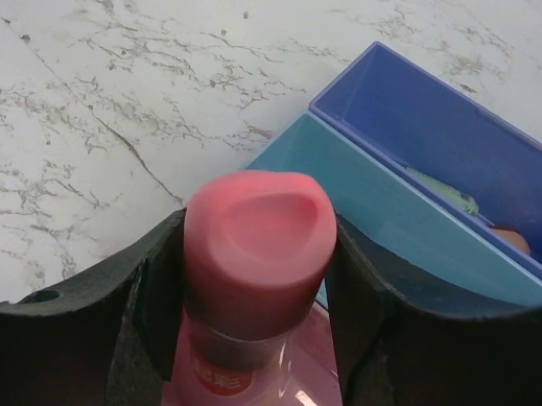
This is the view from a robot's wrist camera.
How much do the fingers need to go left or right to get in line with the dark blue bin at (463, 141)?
The lateral offset of the dark blue bin at (463, 141) from the gripper fingertips is 5 inches right.
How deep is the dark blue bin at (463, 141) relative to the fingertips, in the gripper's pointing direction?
The along-axis distance from the fingertips to the dark blue bin at (463, 141) works out to 3 inches.
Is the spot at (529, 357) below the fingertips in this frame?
Yes.
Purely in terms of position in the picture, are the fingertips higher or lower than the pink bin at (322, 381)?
In the picture, the fingertips appear higher than the pink bin at (322, 381).
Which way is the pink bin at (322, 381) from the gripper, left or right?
The side of the gripper that the pink bin at (322, 381) is on is the right.
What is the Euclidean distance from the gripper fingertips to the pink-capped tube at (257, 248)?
Right now, the pink-capped tube at (257, 248) is 2 inches from the gripper tips.
